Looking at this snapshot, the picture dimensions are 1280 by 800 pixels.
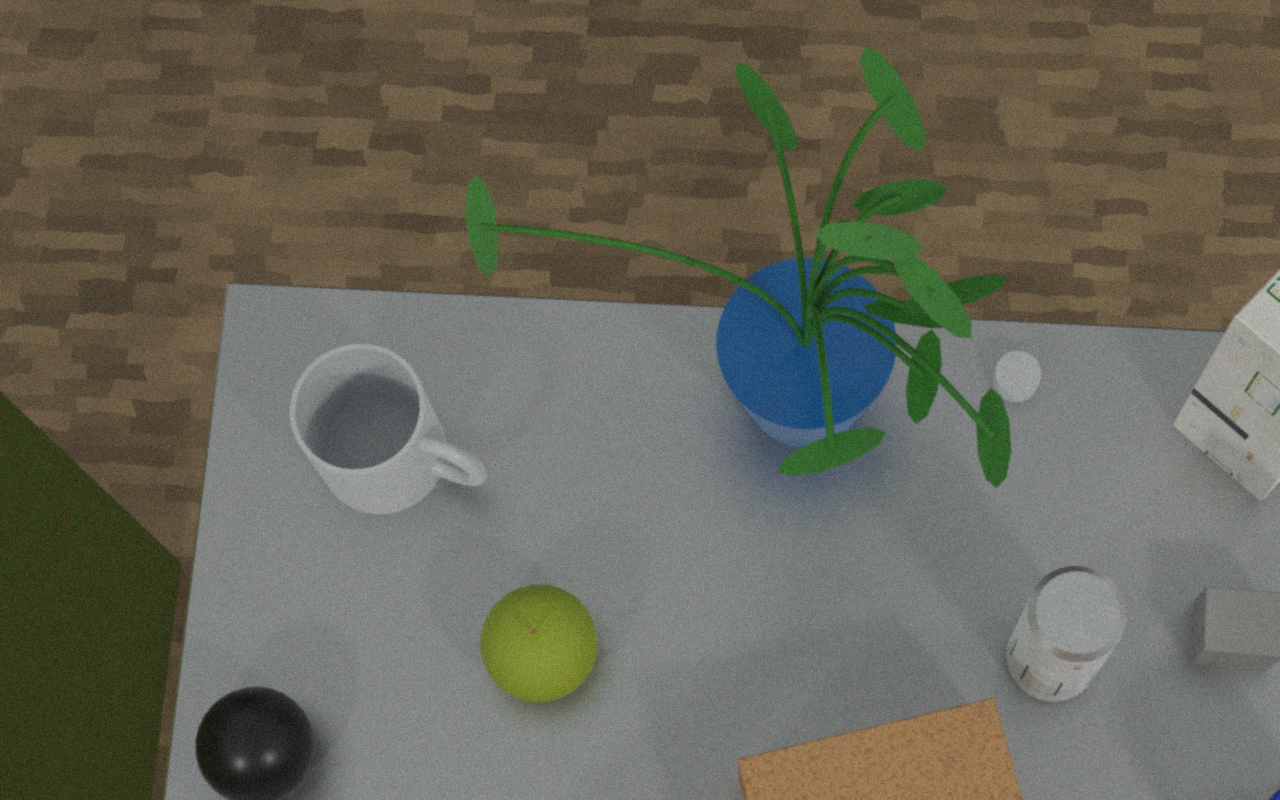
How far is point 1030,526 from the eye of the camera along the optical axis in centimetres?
146.3

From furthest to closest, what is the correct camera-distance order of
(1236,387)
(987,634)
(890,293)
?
(890,293)
(987,634)
(1236,387)

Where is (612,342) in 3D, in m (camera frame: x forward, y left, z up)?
(1.510, 0.017, 0.036)

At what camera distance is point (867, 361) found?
1.40 m

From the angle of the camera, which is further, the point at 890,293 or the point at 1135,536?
the point at 890,293

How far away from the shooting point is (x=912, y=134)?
1.15 metres

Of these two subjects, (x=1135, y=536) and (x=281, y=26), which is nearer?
(x=1135, y=536)

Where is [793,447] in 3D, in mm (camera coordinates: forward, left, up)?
(1485, -93, -29)

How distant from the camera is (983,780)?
134.3cm

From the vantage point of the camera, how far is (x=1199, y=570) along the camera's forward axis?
145.0cm

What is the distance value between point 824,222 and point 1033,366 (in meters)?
0.29

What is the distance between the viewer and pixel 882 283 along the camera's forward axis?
247.1 cm

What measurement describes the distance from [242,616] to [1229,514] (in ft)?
1.96

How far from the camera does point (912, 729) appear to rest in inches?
53.25

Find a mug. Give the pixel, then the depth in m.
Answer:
(370, 426), 1.499 m

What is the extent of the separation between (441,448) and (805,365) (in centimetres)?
21.5

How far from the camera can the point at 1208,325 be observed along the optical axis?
8.006 ft

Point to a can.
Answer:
(1066, 633)

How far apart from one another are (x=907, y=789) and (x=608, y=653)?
8.26 inches
